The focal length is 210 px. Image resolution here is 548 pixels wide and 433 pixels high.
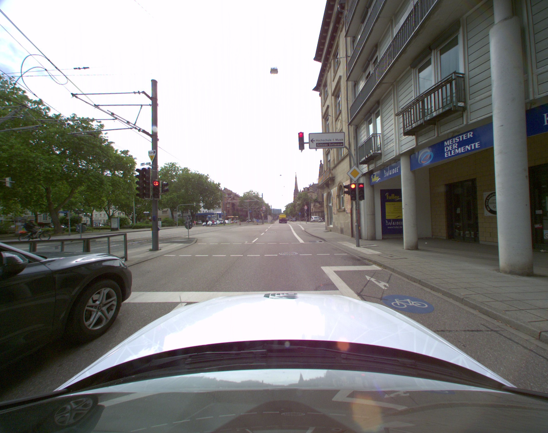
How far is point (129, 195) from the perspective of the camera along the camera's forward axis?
37853 millimetres

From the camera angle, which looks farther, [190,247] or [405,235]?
[190,247]

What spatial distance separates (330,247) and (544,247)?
7398mm

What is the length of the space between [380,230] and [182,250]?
10.9 meters

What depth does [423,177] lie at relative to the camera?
12.1 m

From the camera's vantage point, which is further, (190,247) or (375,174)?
(375,174)

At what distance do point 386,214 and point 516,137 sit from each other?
25.9ft

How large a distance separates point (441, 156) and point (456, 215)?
751cm

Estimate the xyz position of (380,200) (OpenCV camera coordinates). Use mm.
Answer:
(6080, -867, 12207)

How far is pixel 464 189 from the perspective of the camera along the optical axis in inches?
476

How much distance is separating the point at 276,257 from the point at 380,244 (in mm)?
5839

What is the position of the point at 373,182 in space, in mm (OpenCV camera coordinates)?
(5415, -1851, 11570)

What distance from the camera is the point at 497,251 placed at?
487 cm

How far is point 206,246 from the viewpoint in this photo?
429 inches

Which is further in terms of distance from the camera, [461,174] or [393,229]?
[393,229]

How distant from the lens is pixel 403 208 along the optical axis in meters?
8.55

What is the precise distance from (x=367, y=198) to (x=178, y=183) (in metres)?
69.2

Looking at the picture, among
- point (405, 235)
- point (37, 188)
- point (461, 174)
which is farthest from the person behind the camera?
point (37, 188)

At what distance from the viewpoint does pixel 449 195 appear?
36.4 ft

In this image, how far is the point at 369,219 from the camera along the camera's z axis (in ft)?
39.6

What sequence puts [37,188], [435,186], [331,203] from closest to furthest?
[435,186]
[331,203]
[37,188]

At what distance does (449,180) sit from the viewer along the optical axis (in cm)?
1072

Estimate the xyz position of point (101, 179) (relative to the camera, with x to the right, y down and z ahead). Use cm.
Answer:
(-2535, -504, 2949)
